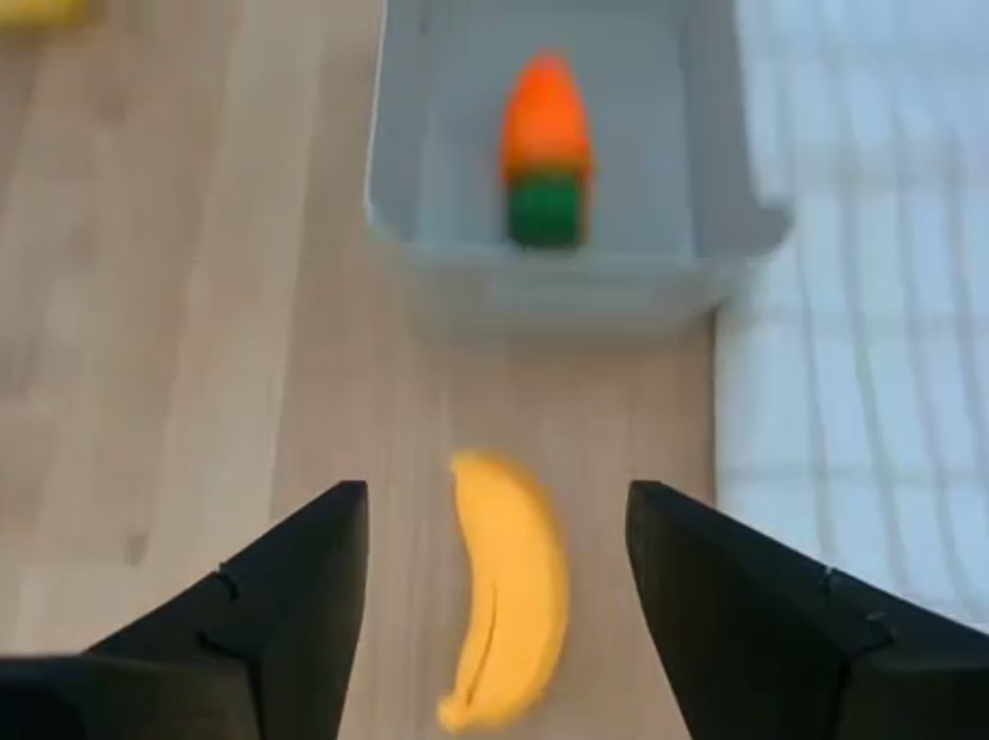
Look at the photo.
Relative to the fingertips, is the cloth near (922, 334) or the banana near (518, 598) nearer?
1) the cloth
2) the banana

2

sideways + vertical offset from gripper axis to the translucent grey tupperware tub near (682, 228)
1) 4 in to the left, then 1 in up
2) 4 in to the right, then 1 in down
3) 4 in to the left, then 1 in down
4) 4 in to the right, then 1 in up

4

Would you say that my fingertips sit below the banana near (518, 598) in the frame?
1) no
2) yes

1

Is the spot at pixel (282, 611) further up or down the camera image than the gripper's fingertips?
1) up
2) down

2

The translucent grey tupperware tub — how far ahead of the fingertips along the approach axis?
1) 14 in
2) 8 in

2

